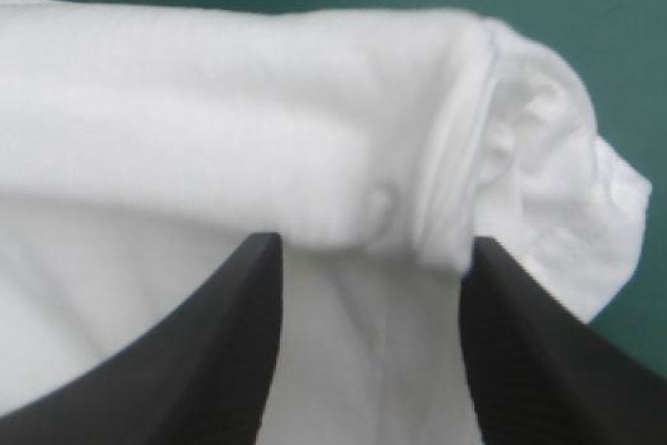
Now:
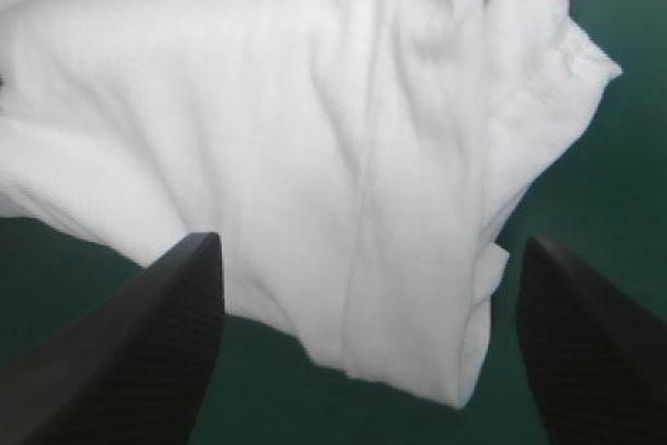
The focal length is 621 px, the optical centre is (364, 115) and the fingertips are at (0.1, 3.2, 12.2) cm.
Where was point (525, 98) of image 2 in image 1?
[567, 237]
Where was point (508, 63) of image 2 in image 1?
[547, 193]
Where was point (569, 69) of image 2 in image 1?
[612, 203]
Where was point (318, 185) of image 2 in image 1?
[323, 356]
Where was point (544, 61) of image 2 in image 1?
[588, 198]
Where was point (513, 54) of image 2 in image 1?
[554, 188]
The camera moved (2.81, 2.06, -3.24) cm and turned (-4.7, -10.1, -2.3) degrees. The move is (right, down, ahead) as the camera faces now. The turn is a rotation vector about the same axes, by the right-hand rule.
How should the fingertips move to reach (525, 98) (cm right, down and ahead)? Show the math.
Match in image 1: (567, 237)
Lens distortion: small
Corrected for the turn = (567, 237) rotated by (4.7, 10.1, 2.3) degrees = (689, 203)
Parallax in x = 689 − 525 = 164 px
Pixels from centre = 689 − 364 = 325 px
Depth = (focal length × move right − pixels from centre × move ahead) ÷ parallax = (621 × 2.81 − 325 × (-3.24)) ÷ 164 = (1745.01 − (-1053)) ÷ 164 = 2798.01 ÷ 164 = 17.1 cm
Right of the camera = (x − centre x) × depth ÷ focal length = (525 − 364) × 17.1 ÷ 621 = 4.4 cm
Down from the camera = (y − centre y) × depth ÷ focal length = (98 − 115) × 17.1 ÷ 621 = -0.5 cm
Offset = (right, down, depth) − fingertips = (4.4, -0.5, 17.1) − (0.1, 3.2, 12.2) = (4.3, -3.7, 4.9) cm
If I closed now, would that point be between the fingertips? no
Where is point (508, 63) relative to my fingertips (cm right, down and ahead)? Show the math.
Match in image 1: (547, 193)
Lens distortion: small
Corrected for the turn = (547, 193) rotated by (4.7, 10.1, 2.3) degrees = (669, 155)
Parallax in x = 669 − 508 = 161 px
Pixels from centre = 669 − 364 = 305 px
Depth = (focal length × move right − pixels from centre × move ahead) ÷ parallax = (621 × 2.81 − 305 × (-3.24)) ÷ 161 = (1745.01 − (-988.2)) ÷ 161 = 2733.21 ÷ 161 = 17.0 cm
Right of the camera = (x − centre x) × depth ÷ focal length = (508 − 364) × 17.0 ÷ 621 = 3.9 cm
Down from the camera = (y − centre y) × depth ÷ focal length = (63 − 115) × 17.0 ÷ 621 = -1.4 cm
Offset = (right, down, depth) − fingertips = (3.9, -1.4, 17.0) − (0.1, 3.2, 12.2) = (3.8, -4.6, 4.8) cm
If I closed now, would that point be between the fingertips? no
